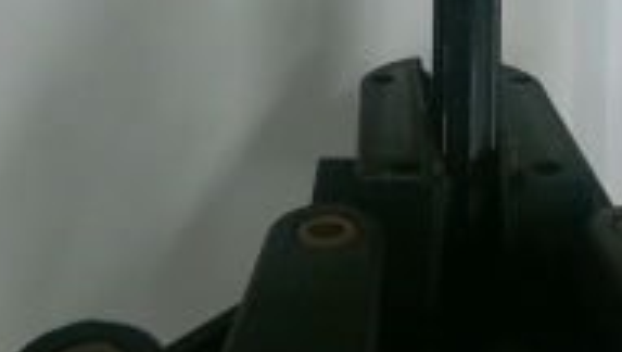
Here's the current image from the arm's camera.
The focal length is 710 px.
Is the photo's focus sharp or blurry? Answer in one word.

Blurry

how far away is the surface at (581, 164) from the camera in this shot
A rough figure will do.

0.08 m.

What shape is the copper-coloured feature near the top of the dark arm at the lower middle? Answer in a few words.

An oval ring

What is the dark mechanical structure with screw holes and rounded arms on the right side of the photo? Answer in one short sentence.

It appears to be part of the robot's gripper.

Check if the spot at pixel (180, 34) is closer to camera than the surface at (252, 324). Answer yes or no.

No.

